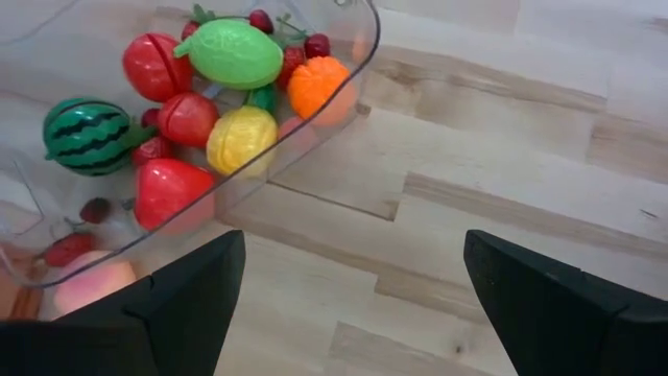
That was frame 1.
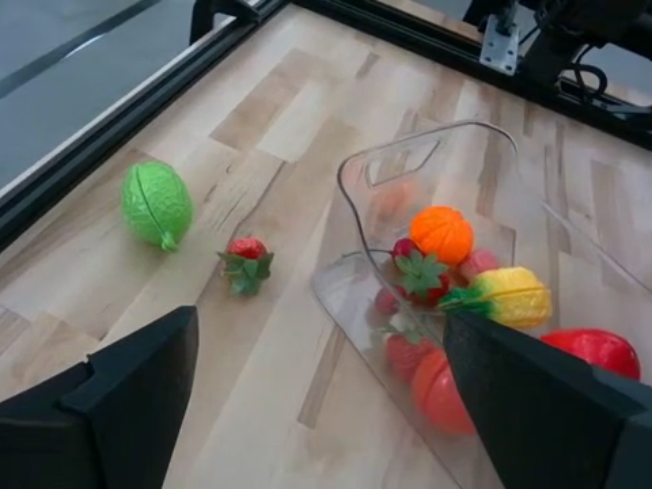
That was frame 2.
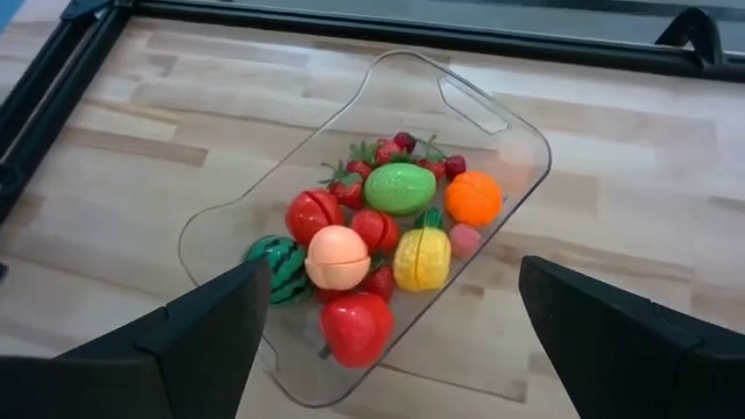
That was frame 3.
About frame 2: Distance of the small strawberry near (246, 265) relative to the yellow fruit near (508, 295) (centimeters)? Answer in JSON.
{"result_cm": 18.8}
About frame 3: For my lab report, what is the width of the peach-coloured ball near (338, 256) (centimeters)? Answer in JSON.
{"result_cm": 5.1}
